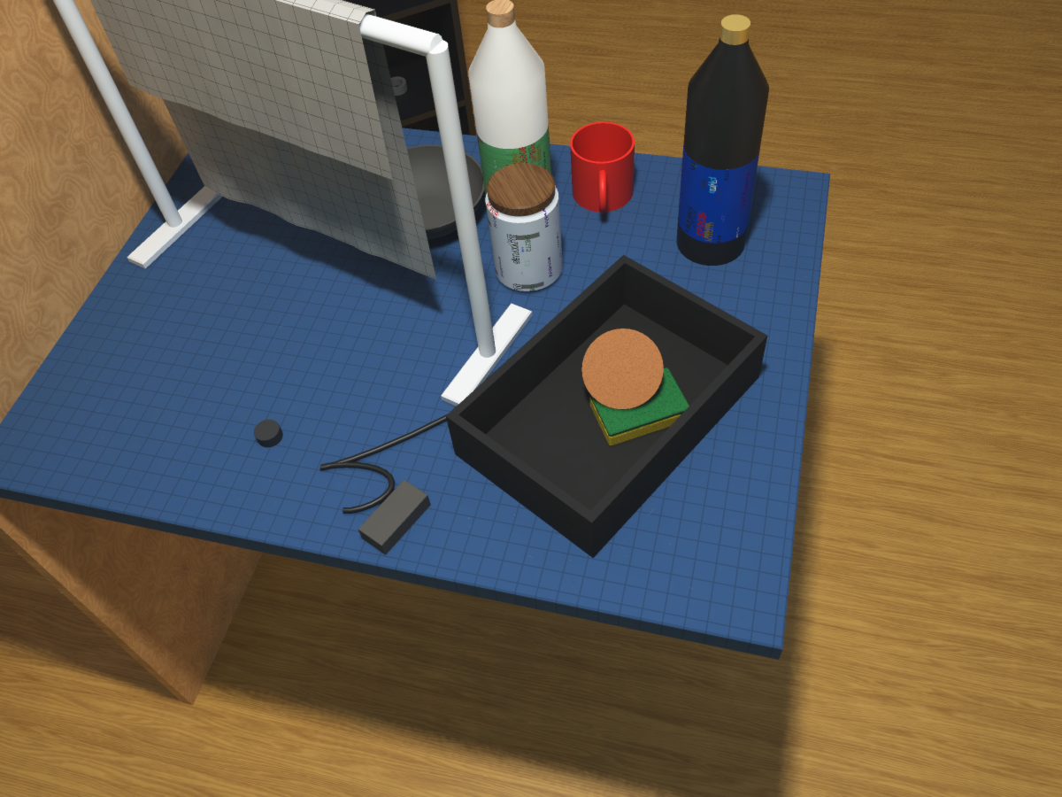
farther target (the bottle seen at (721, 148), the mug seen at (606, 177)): mug
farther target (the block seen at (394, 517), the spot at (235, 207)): spot at (235, 207)
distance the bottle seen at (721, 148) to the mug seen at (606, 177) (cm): 21
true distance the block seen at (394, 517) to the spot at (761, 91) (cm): 60
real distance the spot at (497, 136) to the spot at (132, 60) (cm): 41
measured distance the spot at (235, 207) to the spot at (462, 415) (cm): 55
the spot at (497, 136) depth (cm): 111
